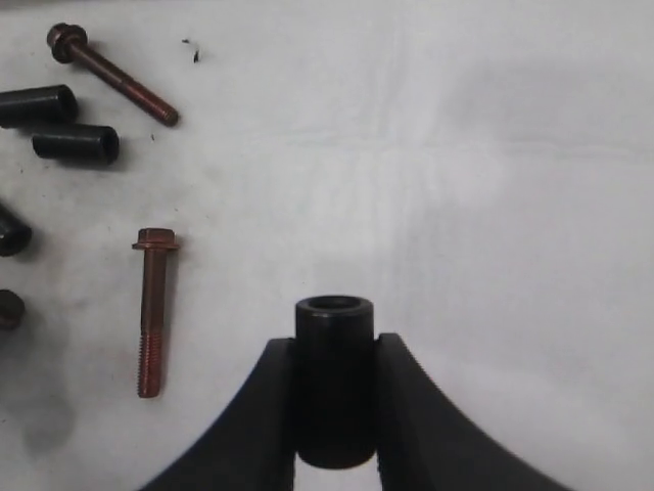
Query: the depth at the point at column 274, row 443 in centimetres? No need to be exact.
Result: About 7cm.
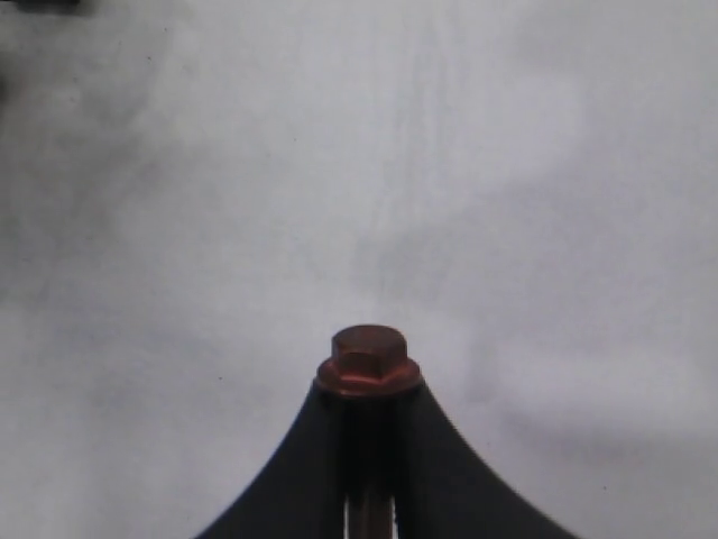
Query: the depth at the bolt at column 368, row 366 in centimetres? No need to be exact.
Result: About 10cm.
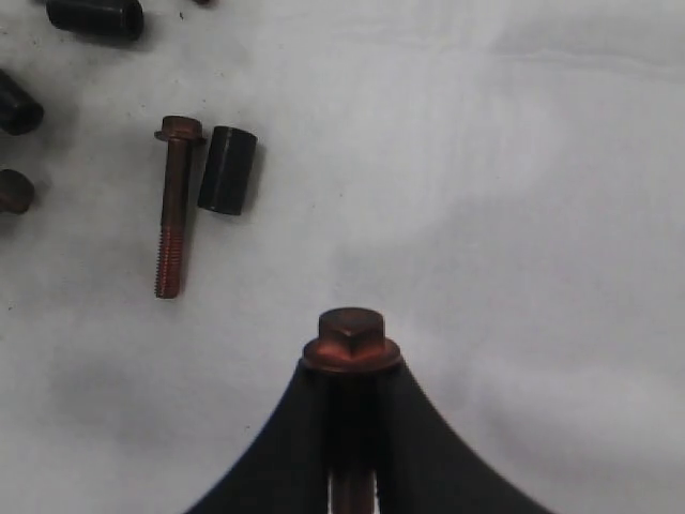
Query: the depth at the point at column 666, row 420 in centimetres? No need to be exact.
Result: About 20cm.
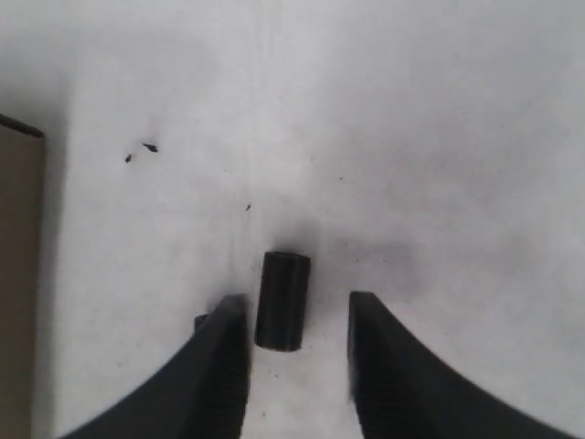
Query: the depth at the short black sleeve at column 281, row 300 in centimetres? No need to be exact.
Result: About 16cm.
